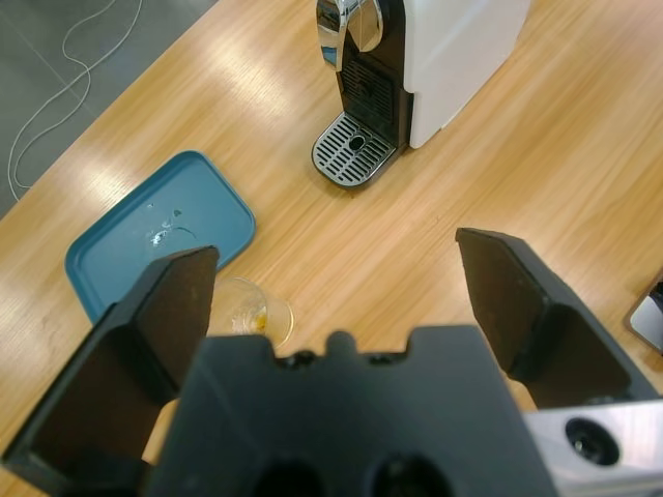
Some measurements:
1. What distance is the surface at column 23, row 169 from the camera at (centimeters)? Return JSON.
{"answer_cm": 149.8}
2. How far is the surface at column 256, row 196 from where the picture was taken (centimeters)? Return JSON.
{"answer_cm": 39.1}
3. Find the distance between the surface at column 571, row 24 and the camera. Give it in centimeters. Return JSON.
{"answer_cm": 37.0}
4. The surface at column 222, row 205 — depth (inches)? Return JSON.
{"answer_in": 15.5}
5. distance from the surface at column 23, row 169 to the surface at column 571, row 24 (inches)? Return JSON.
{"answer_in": 86.5}
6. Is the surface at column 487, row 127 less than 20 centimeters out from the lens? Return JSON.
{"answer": false}
